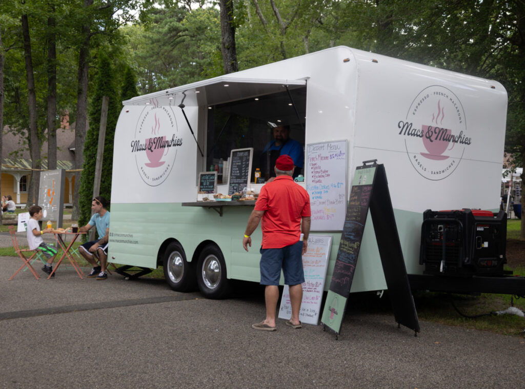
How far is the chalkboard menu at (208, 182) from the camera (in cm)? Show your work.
Edges: (207, 171), (207, 193)
True size ≈ 30.5 cm
Size in the image = 193 − 171 = 22 px
Focal length ≈ 580 px
Depth = focal length × true size / size in the image = 580 × 30.5 / 22 = 804.1 cm
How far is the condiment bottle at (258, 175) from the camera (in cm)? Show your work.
Edges: (257, 167), (257, 183)
True size ≈ 20.7 cm
Size in the image = 183 − 167 = 16 px
Depth = focal length × true size / size in the image = 580 × 20.7 / 16 = 750.4 cm
